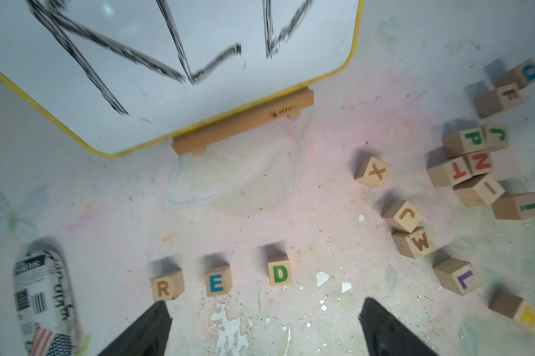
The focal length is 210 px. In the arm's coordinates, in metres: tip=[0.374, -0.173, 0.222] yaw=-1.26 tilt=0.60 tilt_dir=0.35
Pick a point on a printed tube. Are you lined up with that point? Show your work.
Printed tube: at (40, 302)
Spot straight below the gripper: (269, 242)
Offset right in the image ≈ -0.306 m
Offset up in the image ≈ -0.069 m
Image right, in the arm's axes = (cos(yaw), sin(yaw)) = (cos(-1.26), sin(-1.26)) = (0.306, -0.952)
Image up, in the arm's axes = (-sin(yaw), cos(yaw)) = (0.952, 0.306)
Move = offset right * image right + offset up * image up = -0.306 * (0.306, -0.952) + (-0.069) * (0.952, 0.306) = (-0.159, 0.270) m
Target = tip + move = (0.374, -0.173) + (-0.159, 0.270) = (0.215, 0.097) m
Length of the move = sqrt((-0.159)^2 + 0.270^2) = 0.313 m
Lined up (within 0.02 m)? 0.313 >= 0.02, so no
